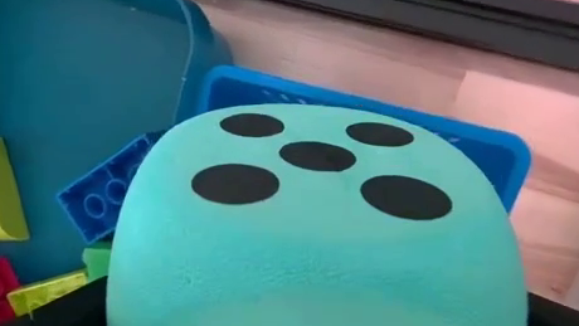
Q1. Horizontal and vertical move so the jaws point at the blue basket at x=238, y=86?
A1. The offset is 1.9 cm left and 4.6 cm up.

Q2. How far forward of the tool tip is the blue basket at x=238, y=86, along the tool axis?
A2. It's 5.8 cm.

Q3. What's the depth of the teal dice at x=319, y=296 in this frame?
A3. Estimated at 6.8 cm.

